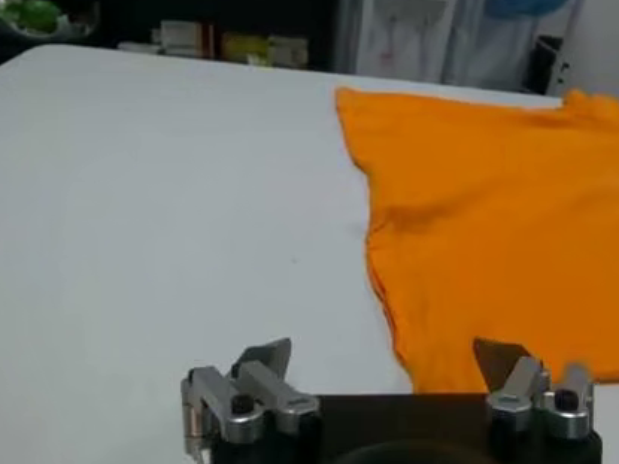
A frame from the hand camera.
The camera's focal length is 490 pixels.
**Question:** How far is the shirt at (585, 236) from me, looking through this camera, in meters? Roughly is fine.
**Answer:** About 0.36 meters from the camera.

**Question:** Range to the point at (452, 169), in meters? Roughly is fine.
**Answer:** That's 0.44 meters.

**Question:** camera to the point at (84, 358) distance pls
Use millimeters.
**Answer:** Roughly 245 millimeters.

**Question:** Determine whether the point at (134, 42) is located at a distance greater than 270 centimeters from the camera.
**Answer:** No

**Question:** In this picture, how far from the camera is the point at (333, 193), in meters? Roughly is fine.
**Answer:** About 0.39 meters.

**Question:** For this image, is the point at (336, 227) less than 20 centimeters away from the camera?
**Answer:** No

